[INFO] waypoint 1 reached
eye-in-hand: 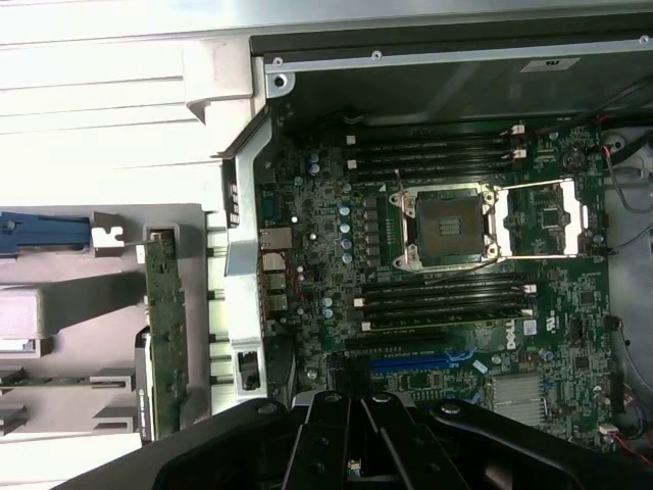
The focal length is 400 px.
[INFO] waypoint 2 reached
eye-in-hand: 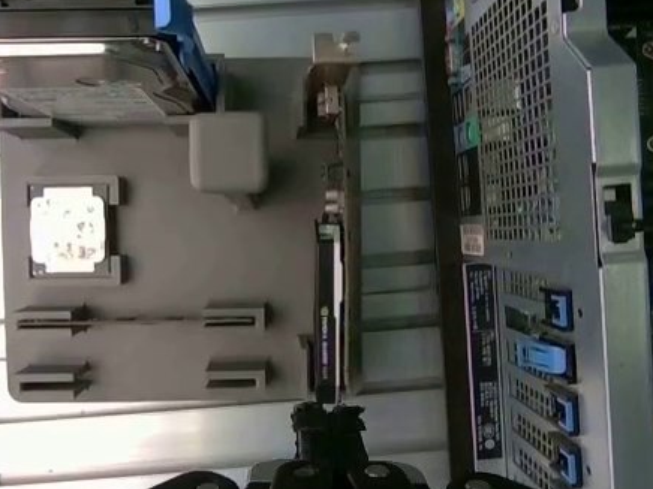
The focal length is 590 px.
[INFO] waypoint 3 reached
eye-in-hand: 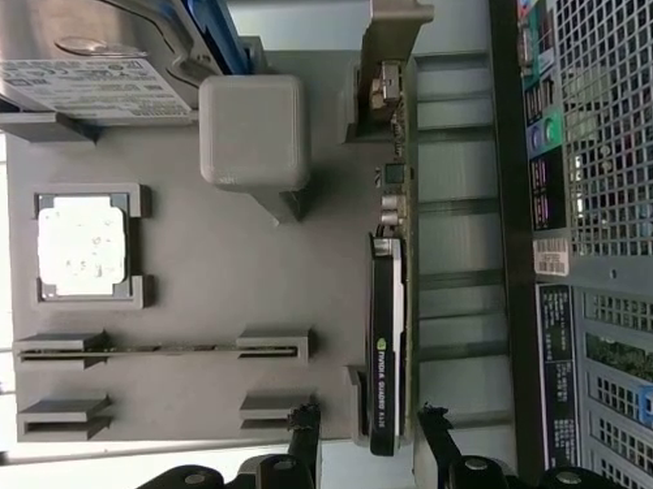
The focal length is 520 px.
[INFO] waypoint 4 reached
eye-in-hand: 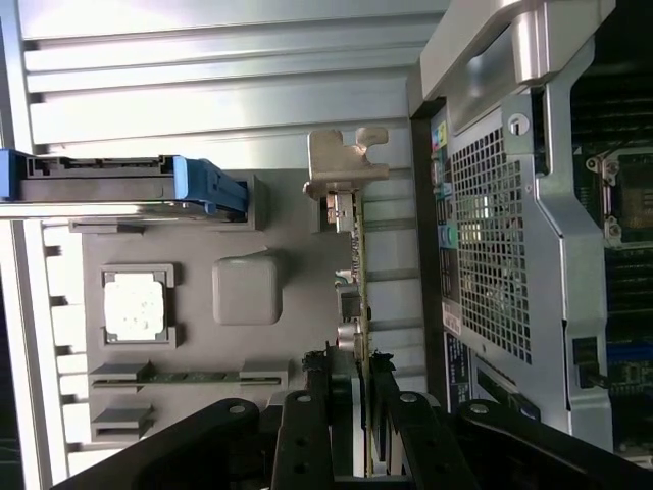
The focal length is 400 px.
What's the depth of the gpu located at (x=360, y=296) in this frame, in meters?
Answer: Close to 0.155 m.
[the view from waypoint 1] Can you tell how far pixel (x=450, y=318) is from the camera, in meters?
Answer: Around 0.345 m.
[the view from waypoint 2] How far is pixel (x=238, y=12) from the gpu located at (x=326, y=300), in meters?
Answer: About 0.193 m, straight-line.
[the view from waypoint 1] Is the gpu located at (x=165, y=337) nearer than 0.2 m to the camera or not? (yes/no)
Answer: no
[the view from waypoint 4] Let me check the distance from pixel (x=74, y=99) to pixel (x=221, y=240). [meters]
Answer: My estimate is 0.161 m.
